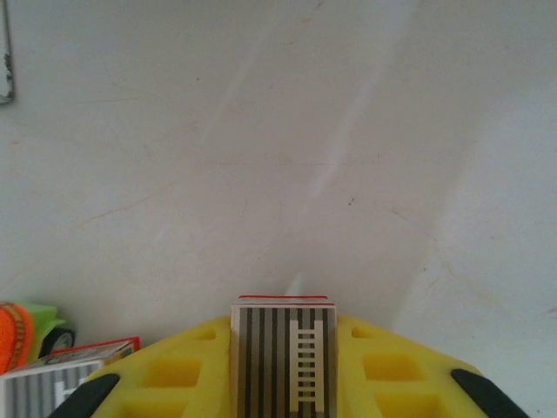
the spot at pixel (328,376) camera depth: 3.3 inches
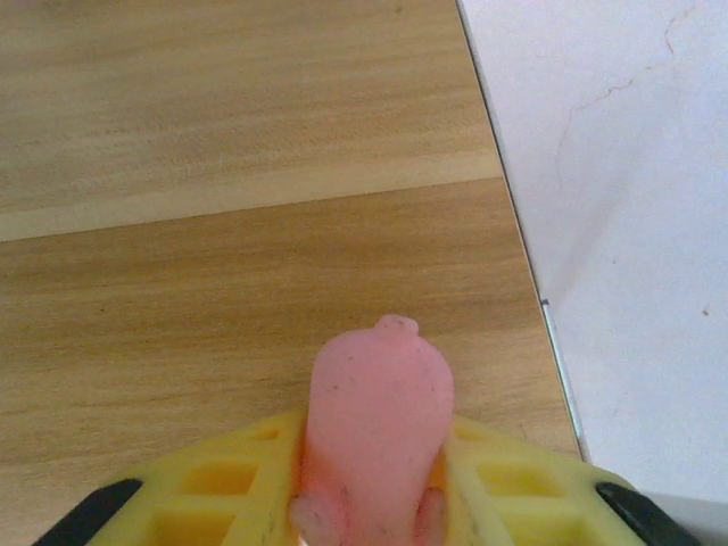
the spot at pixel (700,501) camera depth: 9.3 inches
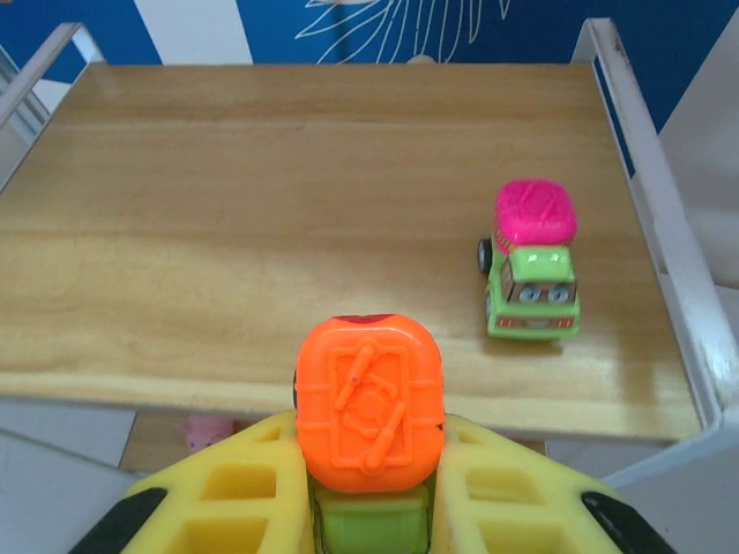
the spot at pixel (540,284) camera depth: 5.6 inches
